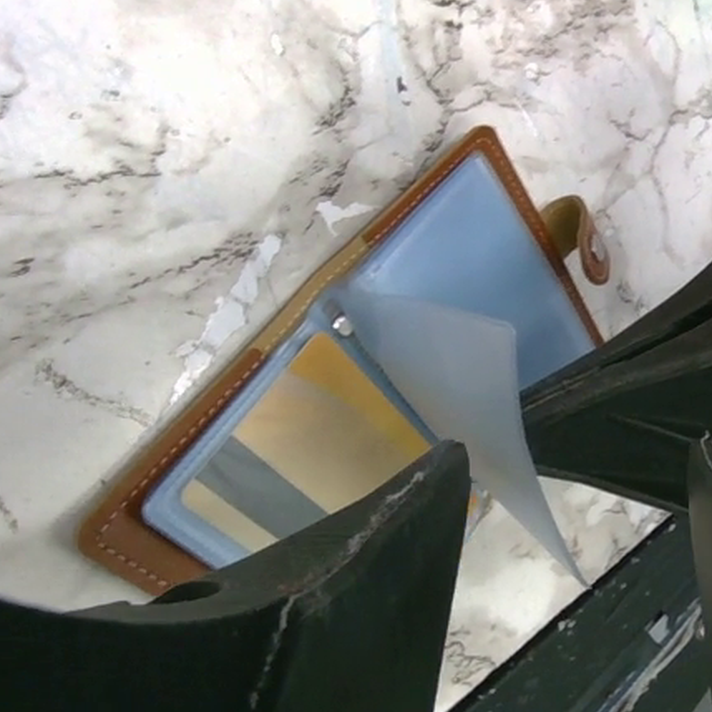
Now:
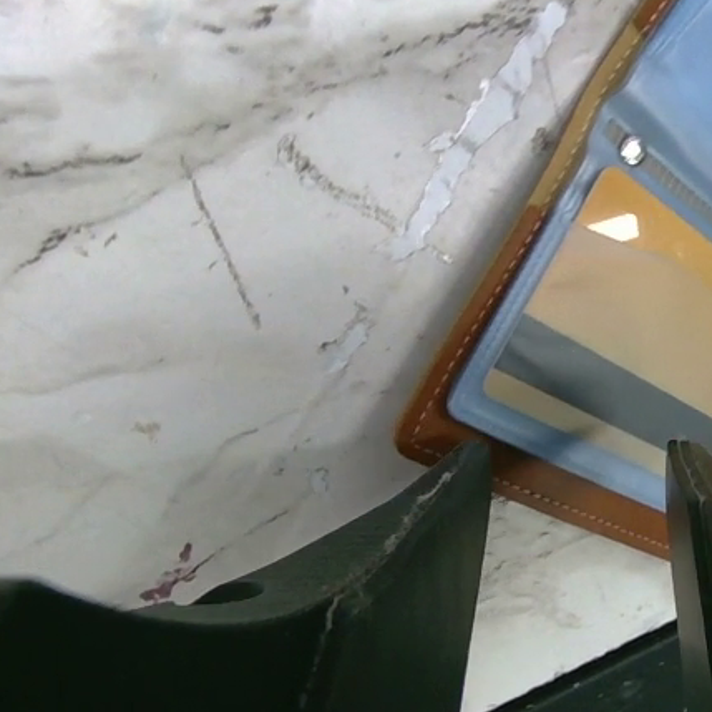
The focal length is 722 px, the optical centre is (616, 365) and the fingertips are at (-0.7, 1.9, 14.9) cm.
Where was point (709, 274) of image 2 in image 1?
[383, 422]
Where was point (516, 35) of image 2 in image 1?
[242, 262]
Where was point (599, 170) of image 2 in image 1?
[313, 333]
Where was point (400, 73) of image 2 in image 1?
[147, 299]
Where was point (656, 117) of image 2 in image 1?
[360, 309]
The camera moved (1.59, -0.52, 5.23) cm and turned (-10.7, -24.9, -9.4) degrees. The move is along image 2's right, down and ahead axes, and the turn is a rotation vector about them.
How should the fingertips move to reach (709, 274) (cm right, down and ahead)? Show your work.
Same point in image 1: (383, 422)
Lens distortion: small
Corrected for the turn = (383, 422) rotated by (10.7, 24.9, 9.4) degrees = (709, 274)
Shift in x = 709 - 709 = 0 px, too small to triangulate
Estimated depth ~ 16.8 cm
Right of the camera = (x - centre x) * depth / focal length = (709 - 616) * 16.8 / 722 = 2.2 cm
Down from the camera = (y - centre y) * depth / focal length = (274 - 365) * 16.8 / 722 = -2.1 cm
Offset = (right, down, depth) - fingertips = (2.2, -2.1, 16.8) - (-0.7, 1.9, 14.9) = (2.9, -4.0, 1.9) cm
Would closing now pinch that exact spot? no
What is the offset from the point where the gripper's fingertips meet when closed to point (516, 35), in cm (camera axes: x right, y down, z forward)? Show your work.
Same point in image 1: (242, 262)
Lens distortion: small
Corrected for the turn = (242, 262) rotated by (10.7, 24.9, 9.4) degrees = (606, 105)
Shift in x = 606 - 516 = 90 px
Pixels from centre = 606 - 616 = -10 px
Depth = (focal length * move right - pixels from centre * move ahead) / shift = (722 * 1.59 - (-10) * 5.23) / 90 = (1147.98 - (-52.3)) / 90 = 1200.28 / 90 = 13.3 cm
Right of the camera = (x - centre x) * depth / focal length = (516 - 616) * 13.3 / 722 = -1.8 cm
Down from the camera = (y - centre y) * depth / focal length = (35 - 365) * 13.3 / 722 = -6.1 cm
Offset = (right, down, depth) - fingertips = (-1.8, -6.1, 13.3) - (-0.7, 1.9, 14.9) = (-1.1, -8.0, -1.6) cm
Would closing now pinch that exact spot? no
